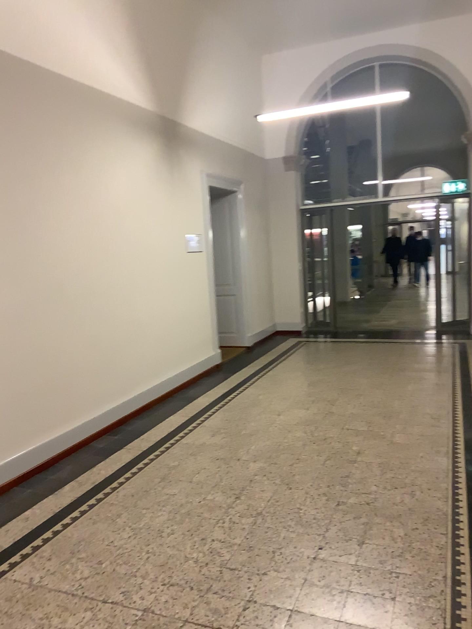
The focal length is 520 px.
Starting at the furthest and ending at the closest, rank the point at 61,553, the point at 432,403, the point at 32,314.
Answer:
the point at 432,403, the point at 32,314, the point at 61,553

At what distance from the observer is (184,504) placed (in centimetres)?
317

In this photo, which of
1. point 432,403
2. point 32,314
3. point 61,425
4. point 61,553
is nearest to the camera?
point 61,553

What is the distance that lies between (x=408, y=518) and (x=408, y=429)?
1352 millimetres

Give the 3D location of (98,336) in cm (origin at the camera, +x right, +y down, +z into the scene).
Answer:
(-118, 25, 451)

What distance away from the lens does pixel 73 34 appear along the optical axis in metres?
4.26

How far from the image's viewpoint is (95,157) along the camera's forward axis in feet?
14.8

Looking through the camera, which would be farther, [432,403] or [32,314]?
[432,403]

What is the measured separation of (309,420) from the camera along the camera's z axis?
450cm

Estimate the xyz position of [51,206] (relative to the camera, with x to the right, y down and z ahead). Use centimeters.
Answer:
(-140, -77, 399)

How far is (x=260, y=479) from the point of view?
3443 mm

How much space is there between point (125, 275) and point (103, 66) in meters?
1.86

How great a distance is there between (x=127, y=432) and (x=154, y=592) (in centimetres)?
219

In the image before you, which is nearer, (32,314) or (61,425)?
(32,314)

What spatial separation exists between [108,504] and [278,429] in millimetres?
1595

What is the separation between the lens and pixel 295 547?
2.64 metres

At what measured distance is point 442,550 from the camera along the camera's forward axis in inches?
100

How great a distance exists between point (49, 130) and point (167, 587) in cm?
327

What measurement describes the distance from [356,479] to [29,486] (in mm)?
2160

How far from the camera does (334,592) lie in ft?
7.52

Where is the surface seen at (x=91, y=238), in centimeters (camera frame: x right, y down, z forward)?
(-122, -59, 444)

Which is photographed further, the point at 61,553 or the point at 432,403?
the point at 432,403

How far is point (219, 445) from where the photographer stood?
13.4 feet
